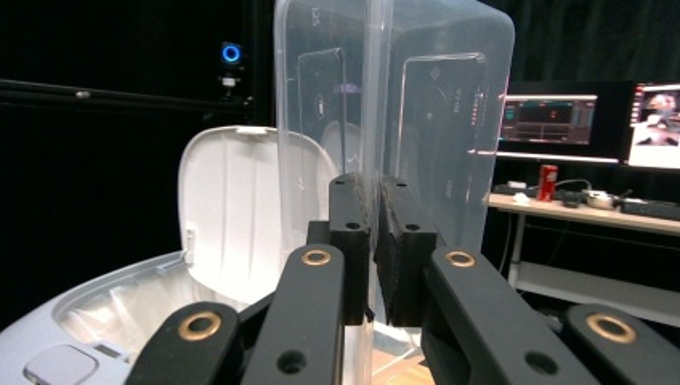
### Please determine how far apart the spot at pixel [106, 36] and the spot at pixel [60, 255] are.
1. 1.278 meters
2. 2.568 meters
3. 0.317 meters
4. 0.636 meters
4. 0.636 meters

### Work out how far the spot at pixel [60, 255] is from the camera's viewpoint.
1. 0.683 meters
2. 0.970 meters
2. 0.970 meters

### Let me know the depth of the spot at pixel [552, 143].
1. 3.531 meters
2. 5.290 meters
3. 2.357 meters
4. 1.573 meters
4. 1.573 meters

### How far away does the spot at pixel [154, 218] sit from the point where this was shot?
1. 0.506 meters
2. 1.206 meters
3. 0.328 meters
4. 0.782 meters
2. 1.206 meters

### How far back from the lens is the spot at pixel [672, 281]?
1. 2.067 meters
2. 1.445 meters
2. 1.445 meters

